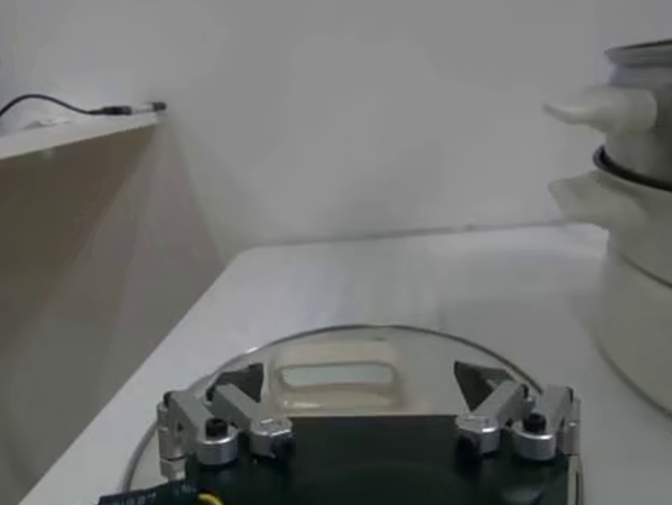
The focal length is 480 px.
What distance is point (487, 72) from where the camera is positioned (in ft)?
1.972

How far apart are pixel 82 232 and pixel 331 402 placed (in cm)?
60.4

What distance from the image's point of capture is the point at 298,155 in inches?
26.26

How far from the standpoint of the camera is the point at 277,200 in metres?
0.691

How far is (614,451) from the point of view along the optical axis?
10.99 inches

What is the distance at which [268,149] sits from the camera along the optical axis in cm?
66.9

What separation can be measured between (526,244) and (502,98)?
188 mm

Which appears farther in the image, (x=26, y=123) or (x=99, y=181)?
(x=99, y=181)

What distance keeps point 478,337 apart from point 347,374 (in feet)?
0.543

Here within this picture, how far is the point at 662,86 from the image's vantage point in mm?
251

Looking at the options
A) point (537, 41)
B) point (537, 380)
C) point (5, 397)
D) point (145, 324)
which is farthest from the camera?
point (5, 397)

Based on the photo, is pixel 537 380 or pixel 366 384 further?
pixel 537 380

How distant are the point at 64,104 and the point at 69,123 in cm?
10.5

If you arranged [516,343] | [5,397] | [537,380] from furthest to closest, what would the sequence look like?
[5,397] → [516,343] → [537,380]

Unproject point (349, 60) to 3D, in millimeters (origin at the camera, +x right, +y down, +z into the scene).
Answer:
(17, -246, 619)

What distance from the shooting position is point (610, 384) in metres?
0.335

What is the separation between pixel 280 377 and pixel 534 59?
512mm

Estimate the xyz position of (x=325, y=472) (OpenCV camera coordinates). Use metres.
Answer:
(-0.003, 0.068, 0.147)

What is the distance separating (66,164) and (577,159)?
2.362 ft

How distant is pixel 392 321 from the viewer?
455 millimetres

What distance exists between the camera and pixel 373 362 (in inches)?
11.03

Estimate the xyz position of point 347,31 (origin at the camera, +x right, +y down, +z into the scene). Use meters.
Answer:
(0.015, -0.279, 0.607)

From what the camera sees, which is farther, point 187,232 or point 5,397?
point 5,397
